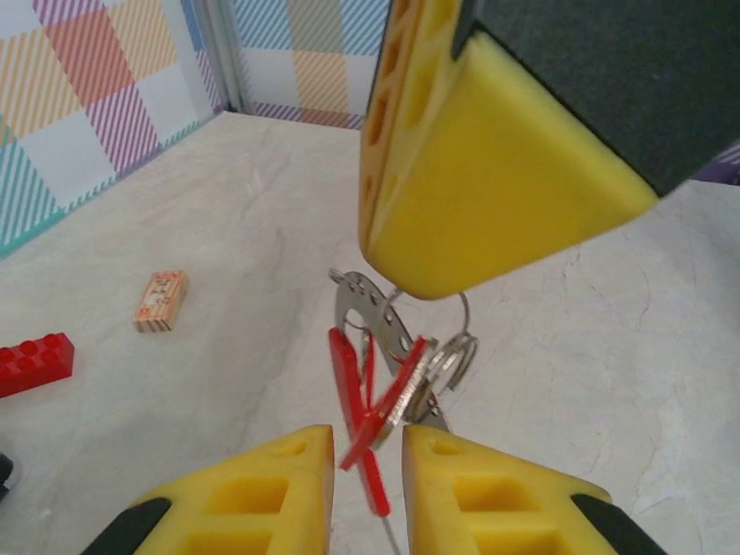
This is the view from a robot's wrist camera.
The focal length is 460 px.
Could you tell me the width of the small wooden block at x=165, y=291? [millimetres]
32 mm wide.
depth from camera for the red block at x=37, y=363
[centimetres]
Somewhere near 33.4 cm.
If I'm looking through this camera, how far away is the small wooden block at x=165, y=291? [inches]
15.3 in, roughly.
